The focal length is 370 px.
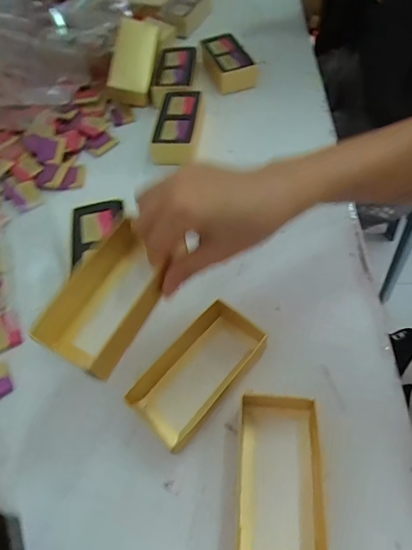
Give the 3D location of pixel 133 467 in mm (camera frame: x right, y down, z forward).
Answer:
(-56, 148, 282)

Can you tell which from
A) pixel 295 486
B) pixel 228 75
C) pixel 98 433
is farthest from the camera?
pixel 228 75

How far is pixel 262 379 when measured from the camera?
0.310m

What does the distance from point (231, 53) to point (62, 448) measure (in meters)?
0.553

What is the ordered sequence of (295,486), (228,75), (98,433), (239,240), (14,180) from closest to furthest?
1. (239,240)
2. (295,486)
3. (98,433)
4. (14,180)
5. (228,75)

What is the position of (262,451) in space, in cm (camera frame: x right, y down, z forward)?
(4.4, 13.6, 28.3)

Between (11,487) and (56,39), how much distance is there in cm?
61.7

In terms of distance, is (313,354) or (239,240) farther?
(313,354)

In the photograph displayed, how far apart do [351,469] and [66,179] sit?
43.1 cm

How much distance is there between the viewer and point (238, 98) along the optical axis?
1.789 ft

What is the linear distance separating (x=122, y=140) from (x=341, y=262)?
0.331 metres

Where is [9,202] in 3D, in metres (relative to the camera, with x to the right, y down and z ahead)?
(-0.241, -0.089, 0.449)

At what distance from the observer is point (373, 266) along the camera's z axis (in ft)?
3.829

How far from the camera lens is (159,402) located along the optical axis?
0.305m

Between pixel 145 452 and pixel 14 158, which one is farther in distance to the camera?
pixel 14 158

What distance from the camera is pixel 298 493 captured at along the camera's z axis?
267mm

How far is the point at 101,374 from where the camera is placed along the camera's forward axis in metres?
0.239

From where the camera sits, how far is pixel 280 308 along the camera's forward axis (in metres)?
0.345

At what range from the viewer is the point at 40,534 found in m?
0.261

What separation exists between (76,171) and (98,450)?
33.7 centimetres

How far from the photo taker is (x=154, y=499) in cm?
26.9

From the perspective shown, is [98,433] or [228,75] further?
[228,75]

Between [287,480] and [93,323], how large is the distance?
0.186 metres
